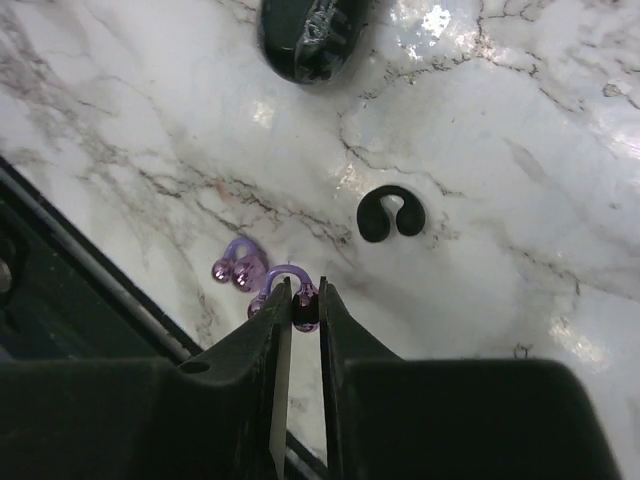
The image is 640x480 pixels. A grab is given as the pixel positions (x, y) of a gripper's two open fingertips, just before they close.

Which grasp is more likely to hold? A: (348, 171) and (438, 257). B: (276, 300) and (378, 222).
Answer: A

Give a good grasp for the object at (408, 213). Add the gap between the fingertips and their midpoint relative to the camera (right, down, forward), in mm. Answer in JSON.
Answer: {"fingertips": [[343, 185], [444, 246]], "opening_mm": 48, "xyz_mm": [29, -11, 161]}

